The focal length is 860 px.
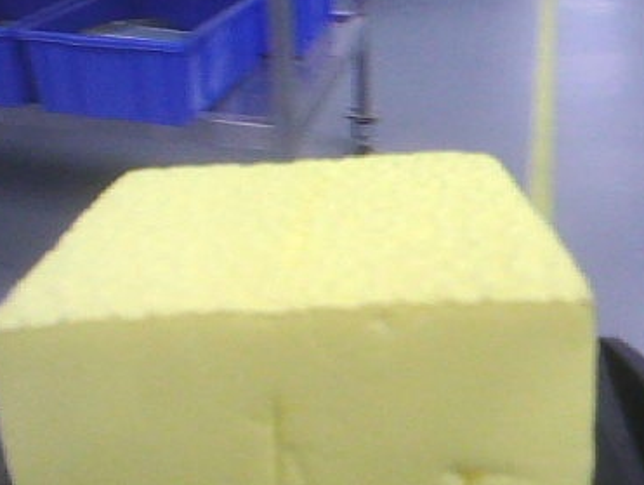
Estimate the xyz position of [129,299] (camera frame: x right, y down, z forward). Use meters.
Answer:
(-0.017, 0.005, 0.079)

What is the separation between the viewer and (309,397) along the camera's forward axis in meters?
0.08

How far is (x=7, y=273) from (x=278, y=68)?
82.2cm

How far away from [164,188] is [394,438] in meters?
0.04

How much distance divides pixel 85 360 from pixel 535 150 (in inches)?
92.02

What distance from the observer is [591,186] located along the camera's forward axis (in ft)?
7.05

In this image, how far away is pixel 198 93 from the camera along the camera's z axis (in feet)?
5.31

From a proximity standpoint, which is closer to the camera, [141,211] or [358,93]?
[141,211]

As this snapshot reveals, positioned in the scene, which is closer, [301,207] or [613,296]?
[301,207]

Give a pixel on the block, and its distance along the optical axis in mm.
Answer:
[311, 367], 77 mm

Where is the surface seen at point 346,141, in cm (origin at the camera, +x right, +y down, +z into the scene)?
(6.9, -28.8, 245.1)

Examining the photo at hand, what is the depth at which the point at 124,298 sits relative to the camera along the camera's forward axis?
79 mm

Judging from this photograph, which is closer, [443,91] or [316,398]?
[316,398]

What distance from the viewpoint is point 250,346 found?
0.08 metres

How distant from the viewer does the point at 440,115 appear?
8.360ft

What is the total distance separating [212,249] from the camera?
86 millimetres

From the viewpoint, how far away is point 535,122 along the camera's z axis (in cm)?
247.1

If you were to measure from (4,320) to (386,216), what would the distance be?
0.04 metres
